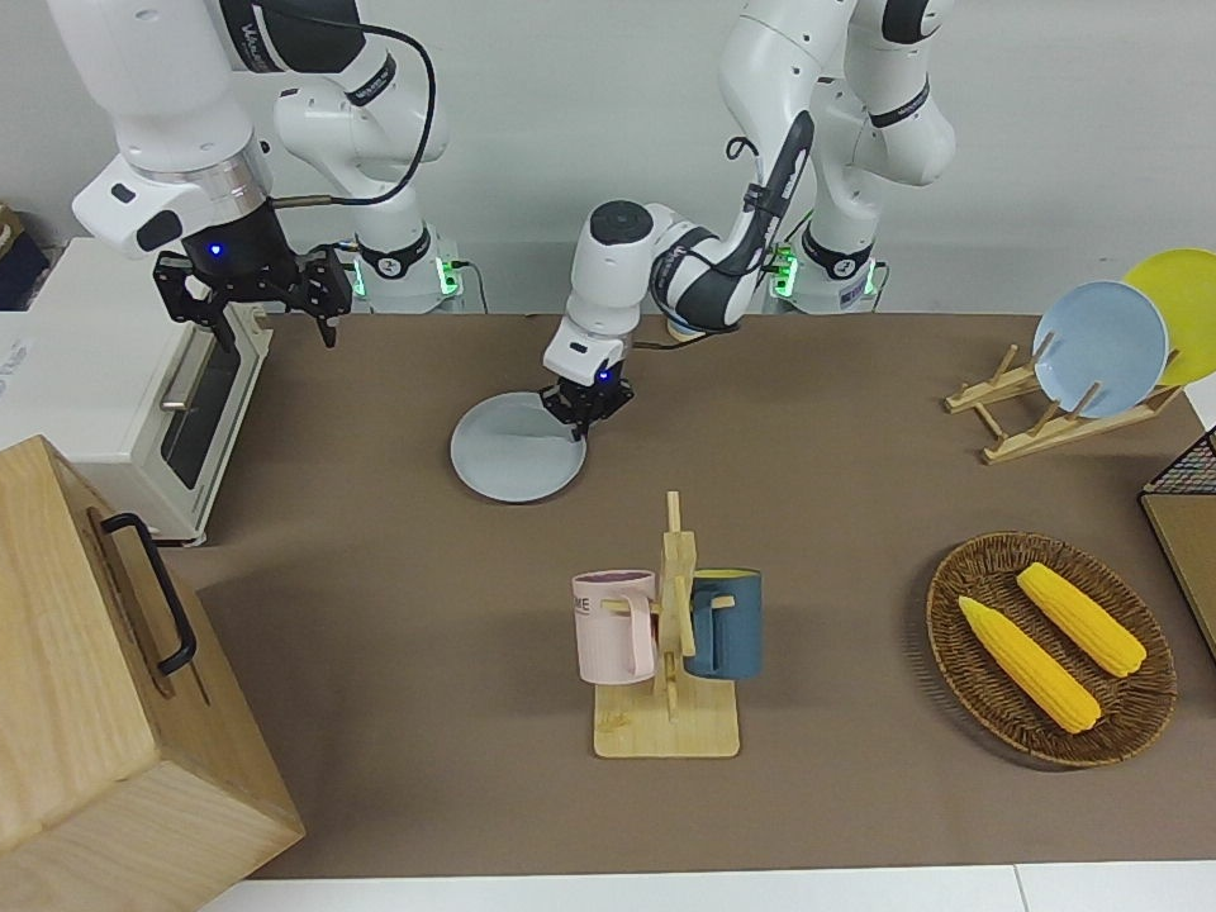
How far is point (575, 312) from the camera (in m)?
0.903
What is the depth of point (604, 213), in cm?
83.5
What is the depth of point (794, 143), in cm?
83.1
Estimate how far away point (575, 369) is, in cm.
89.6
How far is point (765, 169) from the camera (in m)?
0.843
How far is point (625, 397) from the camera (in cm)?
105.3
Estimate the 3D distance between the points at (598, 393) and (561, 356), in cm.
12.8
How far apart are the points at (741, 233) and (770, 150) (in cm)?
9.1
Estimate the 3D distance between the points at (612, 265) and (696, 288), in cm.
10.3
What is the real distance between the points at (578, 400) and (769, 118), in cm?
40.8
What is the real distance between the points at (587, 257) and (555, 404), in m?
0.237
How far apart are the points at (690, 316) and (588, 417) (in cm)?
23.8
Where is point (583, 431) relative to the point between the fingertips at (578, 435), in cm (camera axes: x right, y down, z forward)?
0.8, -0.5, -2.0
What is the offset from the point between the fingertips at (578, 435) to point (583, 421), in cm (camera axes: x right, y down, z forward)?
0.9, -1.9, -2.9
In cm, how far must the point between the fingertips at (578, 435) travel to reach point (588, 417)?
5.3
